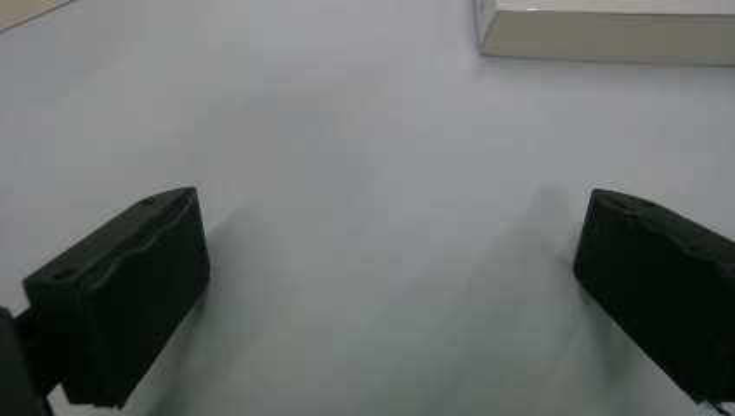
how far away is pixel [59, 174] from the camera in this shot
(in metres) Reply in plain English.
About 0.105 meters.

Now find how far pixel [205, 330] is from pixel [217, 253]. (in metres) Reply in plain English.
I get 0.019 meters.

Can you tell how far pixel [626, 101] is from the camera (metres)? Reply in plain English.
0.116 meters from the camera.

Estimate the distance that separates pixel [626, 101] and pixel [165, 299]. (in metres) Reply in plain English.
About 0.136 meters, straight-line.

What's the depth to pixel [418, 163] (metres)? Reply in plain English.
It's 0.106 meters away.

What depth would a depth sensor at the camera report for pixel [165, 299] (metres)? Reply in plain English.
The camera is 0.069 meters from pixel [165, 299].

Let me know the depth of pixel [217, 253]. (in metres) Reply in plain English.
Roughly 0.096 meters from the viewpoint.

